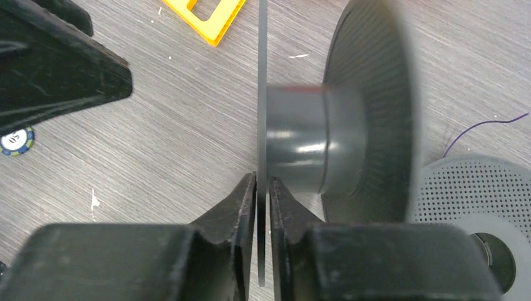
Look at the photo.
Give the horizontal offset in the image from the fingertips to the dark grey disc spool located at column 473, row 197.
Right: 0.192 meters.
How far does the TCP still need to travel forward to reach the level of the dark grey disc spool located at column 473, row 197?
About 0.043 meters.
